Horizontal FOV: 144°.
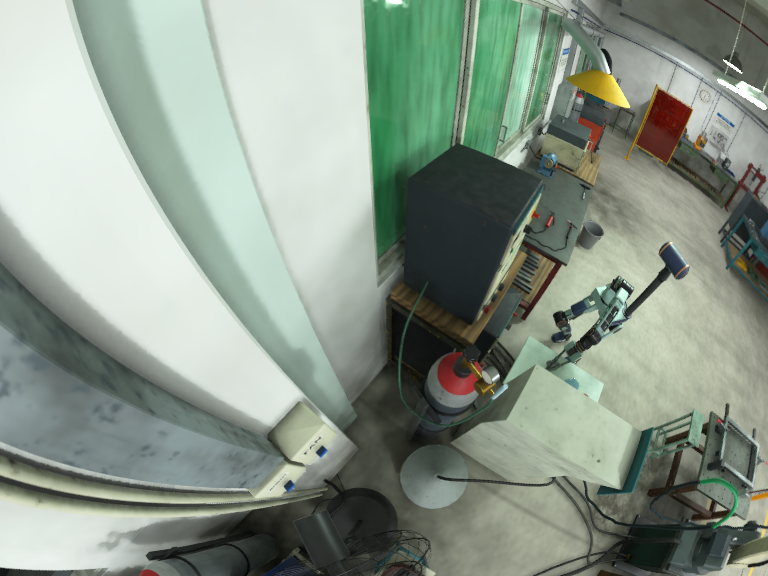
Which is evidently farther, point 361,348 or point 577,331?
point 577,331

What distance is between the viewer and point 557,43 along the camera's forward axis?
2.01m

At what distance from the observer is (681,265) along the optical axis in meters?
1.07

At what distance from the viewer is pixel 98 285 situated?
0.21 metres

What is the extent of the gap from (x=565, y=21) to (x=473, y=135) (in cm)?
116.6

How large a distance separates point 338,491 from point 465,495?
89.7cm

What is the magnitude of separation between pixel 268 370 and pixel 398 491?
5.992ft

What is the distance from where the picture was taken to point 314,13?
0.45 meters

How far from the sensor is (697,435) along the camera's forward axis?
1.25 metres

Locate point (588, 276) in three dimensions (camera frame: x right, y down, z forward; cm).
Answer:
(226.8, -12.8, 286.7)

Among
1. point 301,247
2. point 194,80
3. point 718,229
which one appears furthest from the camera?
point 718,229

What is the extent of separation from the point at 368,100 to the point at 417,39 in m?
0.37

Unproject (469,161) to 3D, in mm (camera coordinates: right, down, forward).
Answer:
(335, -496, 1096)

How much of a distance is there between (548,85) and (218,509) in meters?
4.01

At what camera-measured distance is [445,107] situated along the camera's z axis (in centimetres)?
123.0

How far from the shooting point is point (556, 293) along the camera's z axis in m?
2.75

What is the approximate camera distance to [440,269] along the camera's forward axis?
4.132 ft

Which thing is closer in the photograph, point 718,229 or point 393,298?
point 393,298

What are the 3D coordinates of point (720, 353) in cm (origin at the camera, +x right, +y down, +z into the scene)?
(433.9, 84.5, 213.2)

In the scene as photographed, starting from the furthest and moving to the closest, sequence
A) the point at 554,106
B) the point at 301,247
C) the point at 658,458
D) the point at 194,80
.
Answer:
the point at 554,106, the point at 658,458, the point at 301,247, the point at 194,80

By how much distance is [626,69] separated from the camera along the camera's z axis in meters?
4.31

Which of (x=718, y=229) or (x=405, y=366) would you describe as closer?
(x=405, y=366)

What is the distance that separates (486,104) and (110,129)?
183.0cm
